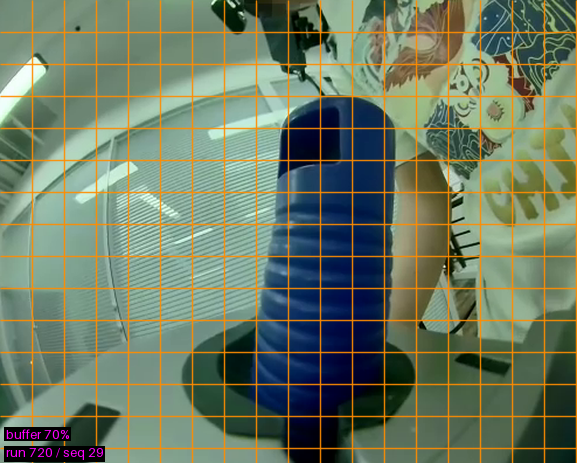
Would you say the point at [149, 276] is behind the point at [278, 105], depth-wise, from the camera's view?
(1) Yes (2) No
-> (2) No
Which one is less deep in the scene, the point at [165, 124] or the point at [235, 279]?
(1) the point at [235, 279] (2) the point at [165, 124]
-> (1) the point at [235, 279]
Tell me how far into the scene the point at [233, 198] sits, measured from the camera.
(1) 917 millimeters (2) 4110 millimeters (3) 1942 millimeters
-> (1) 917 millimeters
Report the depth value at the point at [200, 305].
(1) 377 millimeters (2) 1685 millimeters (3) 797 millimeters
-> (3) 797 millimeters
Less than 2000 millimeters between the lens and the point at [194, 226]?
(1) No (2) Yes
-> (2) Yes
